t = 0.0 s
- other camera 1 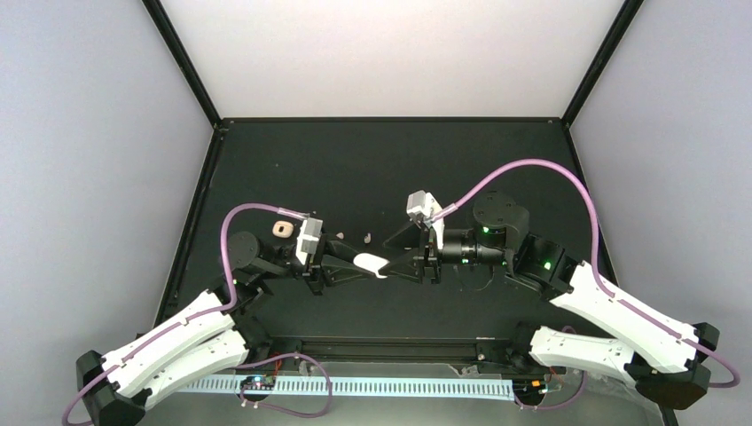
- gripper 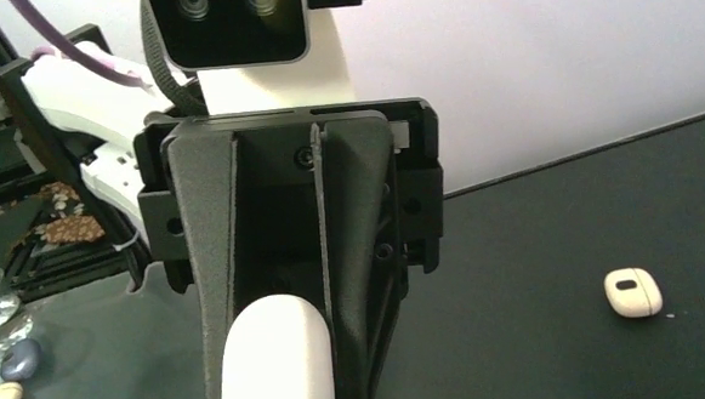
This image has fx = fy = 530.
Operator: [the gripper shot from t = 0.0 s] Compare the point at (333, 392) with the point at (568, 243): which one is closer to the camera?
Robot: The point at (333, 392), by the look of it.
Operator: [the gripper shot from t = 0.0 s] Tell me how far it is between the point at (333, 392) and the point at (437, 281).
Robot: It's about 0.513 m.
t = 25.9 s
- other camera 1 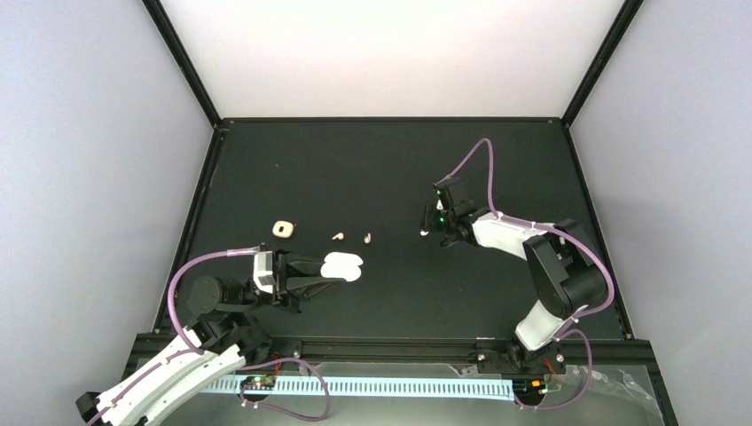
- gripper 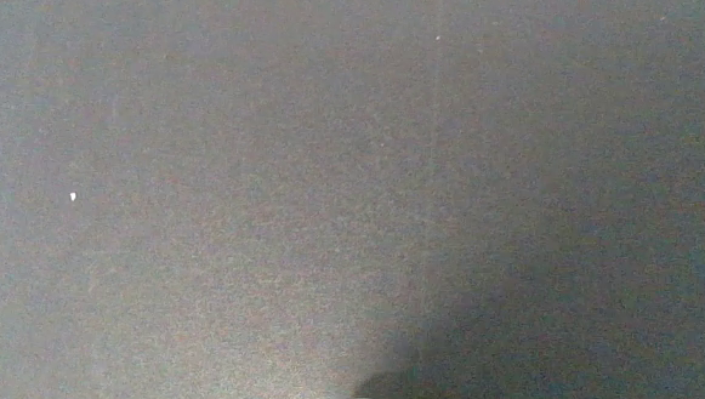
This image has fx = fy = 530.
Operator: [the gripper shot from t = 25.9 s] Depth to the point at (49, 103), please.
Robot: I'd say 0.187 m.
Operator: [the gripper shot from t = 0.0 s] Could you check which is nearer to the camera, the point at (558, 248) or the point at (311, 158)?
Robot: The point at (311, 158) is nearer.
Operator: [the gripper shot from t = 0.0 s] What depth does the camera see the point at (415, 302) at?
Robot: Around 0.594 m.
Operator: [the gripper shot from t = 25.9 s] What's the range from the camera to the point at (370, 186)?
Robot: It's 0.141 m away.
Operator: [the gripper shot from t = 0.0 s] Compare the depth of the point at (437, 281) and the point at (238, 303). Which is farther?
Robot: I think the point at (437, 281).
